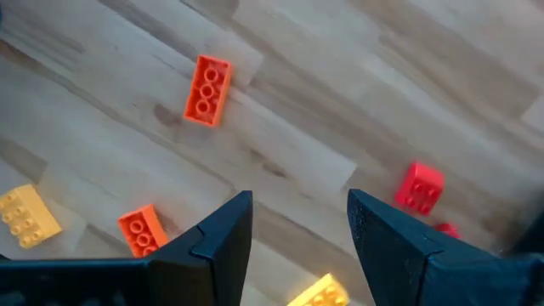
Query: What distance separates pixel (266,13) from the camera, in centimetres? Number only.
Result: 27.6
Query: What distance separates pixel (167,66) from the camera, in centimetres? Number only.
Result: 28.6
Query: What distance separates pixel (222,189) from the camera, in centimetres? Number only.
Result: 30.3
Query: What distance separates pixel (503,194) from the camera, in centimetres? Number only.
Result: 29.8
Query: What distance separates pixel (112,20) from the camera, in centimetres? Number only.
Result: 28.1
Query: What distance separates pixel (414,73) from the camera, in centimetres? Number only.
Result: 28.1
